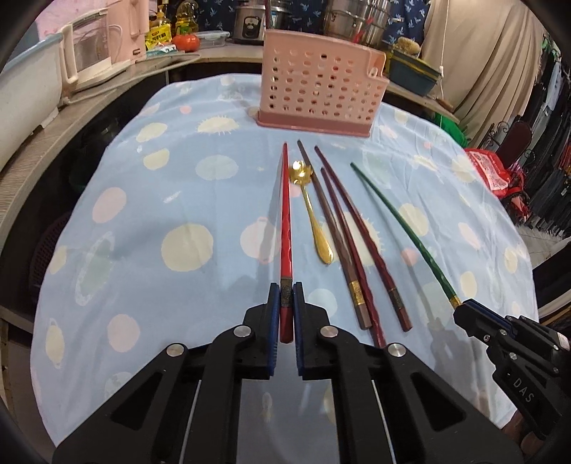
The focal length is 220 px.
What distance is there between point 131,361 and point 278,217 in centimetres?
17.5

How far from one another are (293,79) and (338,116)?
8.8 cm

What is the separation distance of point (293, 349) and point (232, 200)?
0.142m

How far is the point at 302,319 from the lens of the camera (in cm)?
8.7

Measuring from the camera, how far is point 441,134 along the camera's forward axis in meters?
0.378

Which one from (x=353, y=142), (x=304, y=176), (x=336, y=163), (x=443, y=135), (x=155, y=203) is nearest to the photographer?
(x=155, y=203)

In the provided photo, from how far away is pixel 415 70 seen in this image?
21.08 inches

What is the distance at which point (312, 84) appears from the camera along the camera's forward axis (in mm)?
243

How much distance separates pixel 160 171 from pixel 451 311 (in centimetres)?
34.7

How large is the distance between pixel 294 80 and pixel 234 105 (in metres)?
0.137

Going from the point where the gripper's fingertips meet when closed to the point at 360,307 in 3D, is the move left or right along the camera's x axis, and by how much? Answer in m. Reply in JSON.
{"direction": "right", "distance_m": 0.058}

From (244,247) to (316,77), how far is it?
9.22 inches

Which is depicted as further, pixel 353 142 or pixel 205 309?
pixel 353 142

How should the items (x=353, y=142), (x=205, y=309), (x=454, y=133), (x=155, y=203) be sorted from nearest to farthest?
(x=205, y=309), (x=155, y=203), (x=353, y=142), (x=454, y=133)

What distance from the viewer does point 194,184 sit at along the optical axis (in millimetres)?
209

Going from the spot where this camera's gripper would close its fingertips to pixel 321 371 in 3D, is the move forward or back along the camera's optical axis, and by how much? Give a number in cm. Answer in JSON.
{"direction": "back", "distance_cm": 6.7}

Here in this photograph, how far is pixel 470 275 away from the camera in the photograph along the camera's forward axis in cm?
19.0

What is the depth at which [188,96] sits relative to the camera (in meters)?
0.320

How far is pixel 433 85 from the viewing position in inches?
22.32

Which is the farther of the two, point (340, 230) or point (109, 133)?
point (109, 133)

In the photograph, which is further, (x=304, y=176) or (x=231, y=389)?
(x=304, y=176)

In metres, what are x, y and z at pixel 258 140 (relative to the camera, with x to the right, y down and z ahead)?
(-0.036, -0.120, 0.270)

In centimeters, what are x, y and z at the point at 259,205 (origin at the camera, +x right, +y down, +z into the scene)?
(-2.5, -2.5, 20.6)

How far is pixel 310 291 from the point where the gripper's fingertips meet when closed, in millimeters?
39

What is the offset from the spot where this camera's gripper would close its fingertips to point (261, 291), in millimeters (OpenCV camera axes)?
(-18, 10, 28)

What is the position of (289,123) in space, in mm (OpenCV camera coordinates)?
(5, -157, 293)

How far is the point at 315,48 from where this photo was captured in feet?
0.655
